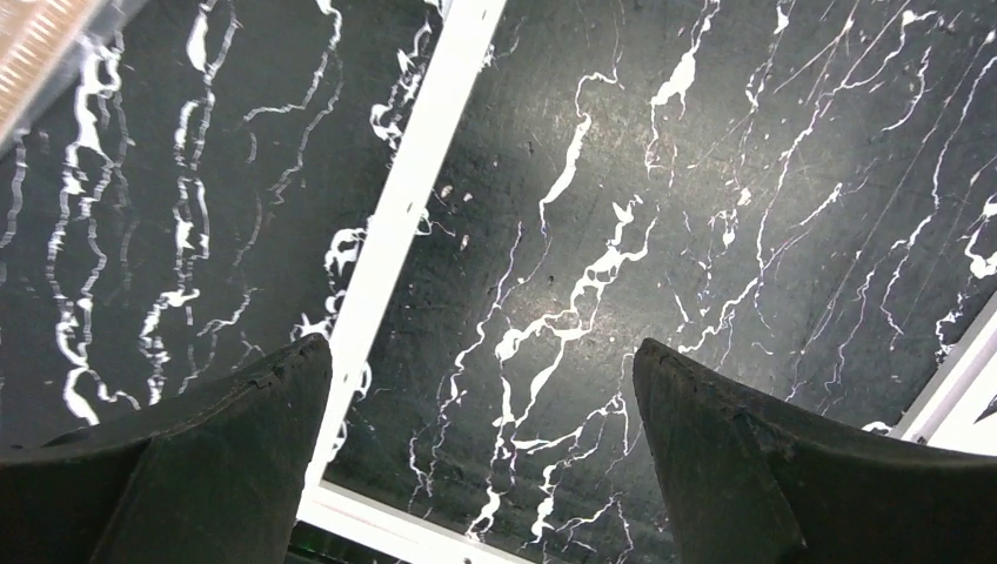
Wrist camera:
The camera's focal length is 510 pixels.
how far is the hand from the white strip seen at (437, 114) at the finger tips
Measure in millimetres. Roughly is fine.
151

